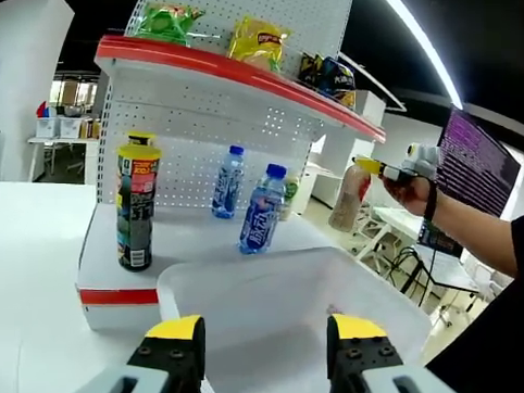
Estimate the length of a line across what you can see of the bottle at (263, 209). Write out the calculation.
Real size ≈ 6.2 cm
Opposite edges: (249, 206), (279, 214)
Size in pixels = √((279 - 249)² + (214 - 206)²) = 31 px
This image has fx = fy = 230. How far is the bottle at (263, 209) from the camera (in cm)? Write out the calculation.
Distance from the camera = focal length · real size / size in pixels = 230 · 6.2 / 31 = 46.0 cm
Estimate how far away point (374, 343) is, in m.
0.072
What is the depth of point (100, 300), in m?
0.274
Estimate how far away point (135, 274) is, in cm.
34.2
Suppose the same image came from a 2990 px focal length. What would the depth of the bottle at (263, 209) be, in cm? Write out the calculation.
Distance from the camera = focal length · real size / size in pixels = 2990 · 6.2 / 31 = 598.0 cm
